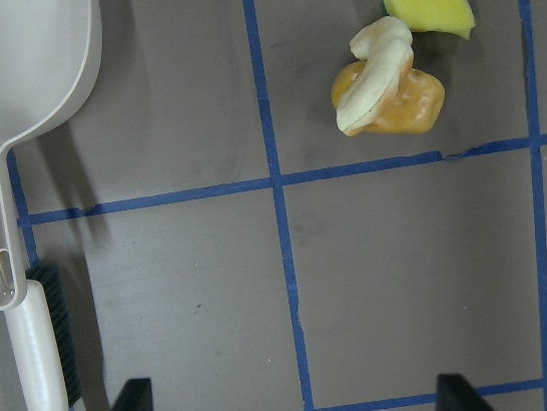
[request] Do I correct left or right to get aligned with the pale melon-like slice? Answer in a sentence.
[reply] Measured against the claw, the pale melon-like slice lies right.
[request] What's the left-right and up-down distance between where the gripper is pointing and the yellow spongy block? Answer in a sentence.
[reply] To center the yellow spongy block on the tool axis, the gripper moves 12.3 centimeters to the right and 20.7 centimeters up.
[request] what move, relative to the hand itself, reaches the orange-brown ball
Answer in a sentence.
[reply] In gripper coordinates, the offset from the fingertips to the orange-brown ball is 10.0 centimeters to the right, 12.7 centimeters up and 22.3 centimeters forward.
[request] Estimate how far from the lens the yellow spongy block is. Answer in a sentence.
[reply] The estimated depth of the yellow spongy block from the camera is 37.6 centimeters.
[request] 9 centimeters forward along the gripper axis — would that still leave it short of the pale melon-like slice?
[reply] yes
